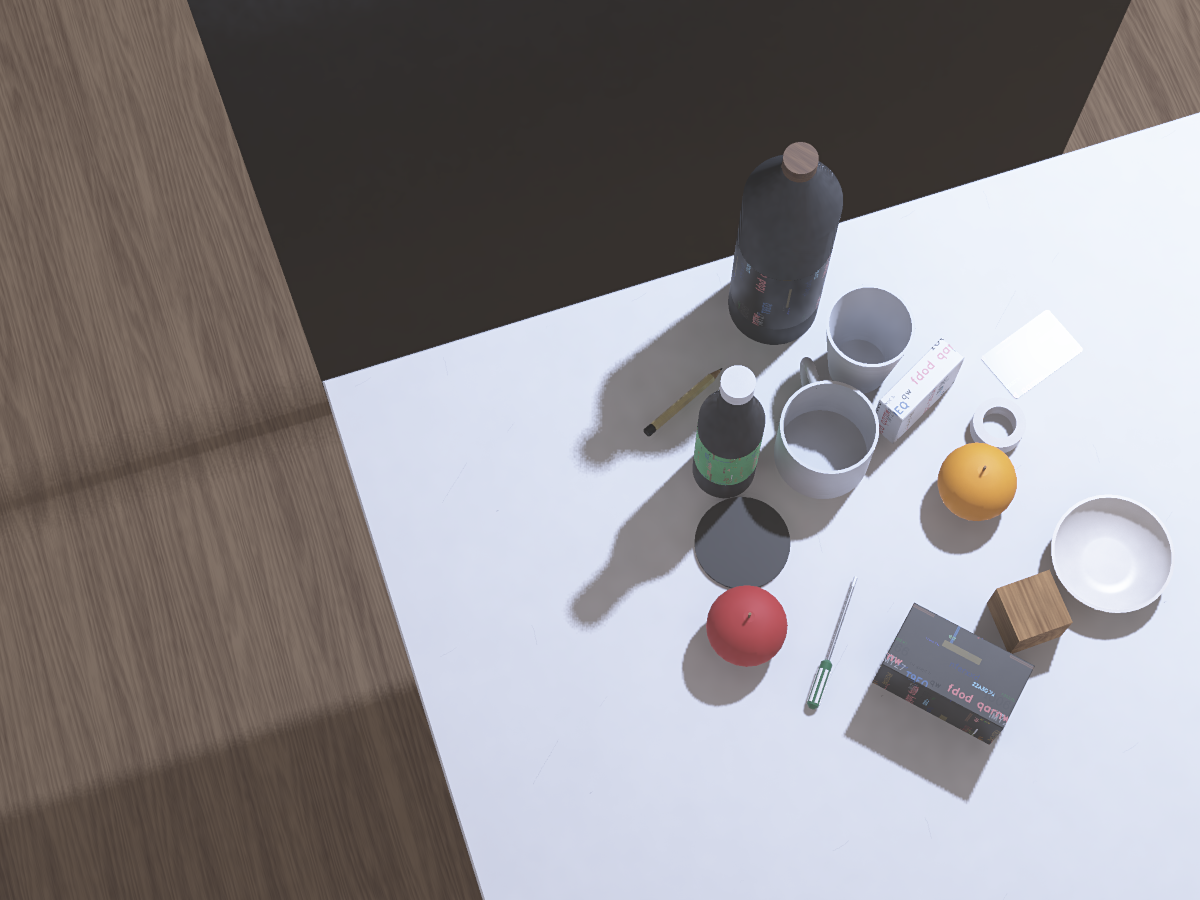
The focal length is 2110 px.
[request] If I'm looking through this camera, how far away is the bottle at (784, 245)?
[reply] Roughly 1.84 m.
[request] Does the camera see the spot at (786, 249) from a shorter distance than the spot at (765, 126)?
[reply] Yep.
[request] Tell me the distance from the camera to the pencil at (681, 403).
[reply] Roughly 2.03 m.
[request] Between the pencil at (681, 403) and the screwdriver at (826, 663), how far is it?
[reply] Roughly 0.29 m.
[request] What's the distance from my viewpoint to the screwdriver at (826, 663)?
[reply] Roughly 1.94 m.
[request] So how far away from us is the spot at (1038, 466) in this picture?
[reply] Roughly 2.01 m.
